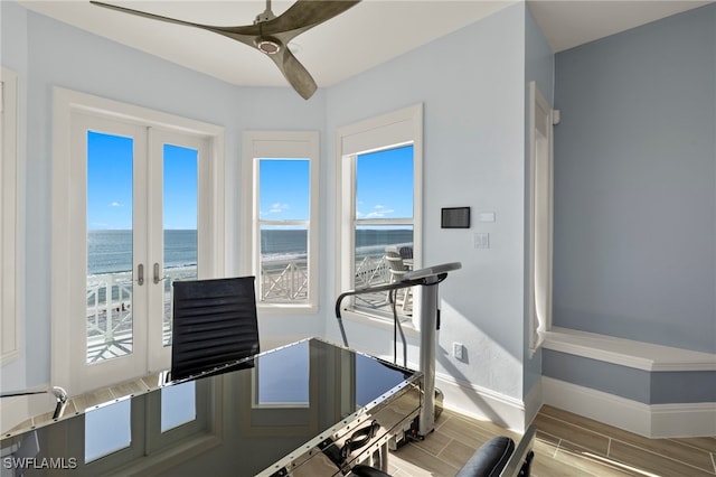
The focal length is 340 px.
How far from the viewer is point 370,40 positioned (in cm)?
285

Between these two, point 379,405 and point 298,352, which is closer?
point 379,405

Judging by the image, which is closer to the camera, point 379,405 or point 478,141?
point 379,405

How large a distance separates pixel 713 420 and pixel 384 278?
2.60m

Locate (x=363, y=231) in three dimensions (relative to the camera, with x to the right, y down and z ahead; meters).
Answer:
(0.05, -0.08, 3.62)

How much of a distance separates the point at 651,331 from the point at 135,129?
15.5 feet

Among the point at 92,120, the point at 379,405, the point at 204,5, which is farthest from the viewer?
the point at 92,120

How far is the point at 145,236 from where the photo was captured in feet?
10.6

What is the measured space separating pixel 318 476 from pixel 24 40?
137 inches

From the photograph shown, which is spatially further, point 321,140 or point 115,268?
point 321,140

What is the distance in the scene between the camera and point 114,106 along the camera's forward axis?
9.44 feet

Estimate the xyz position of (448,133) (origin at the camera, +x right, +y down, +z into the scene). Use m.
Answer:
(0.74, -0.86, 2.76)

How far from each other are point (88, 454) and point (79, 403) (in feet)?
7.59

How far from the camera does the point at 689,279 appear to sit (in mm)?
2494

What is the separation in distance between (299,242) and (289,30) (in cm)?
269

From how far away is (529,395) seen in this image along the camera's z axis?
96.1 inches

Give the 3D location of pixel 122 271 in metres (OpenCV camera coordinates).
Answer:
(-2.17, 0.30, 3.11)

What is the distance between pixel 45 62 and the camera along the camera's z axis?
256 centimetres

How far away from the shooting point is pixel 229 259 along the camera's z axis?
368cm

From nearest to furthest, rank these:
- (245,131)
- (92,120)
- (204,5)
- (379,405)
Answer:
(379,405) < (204,5) < (92,120) < (245,131)

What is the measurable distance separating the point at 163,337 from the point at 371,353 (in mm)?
2085

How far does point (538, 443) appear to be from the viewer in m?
2.22

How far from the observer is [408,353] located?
9.95ft
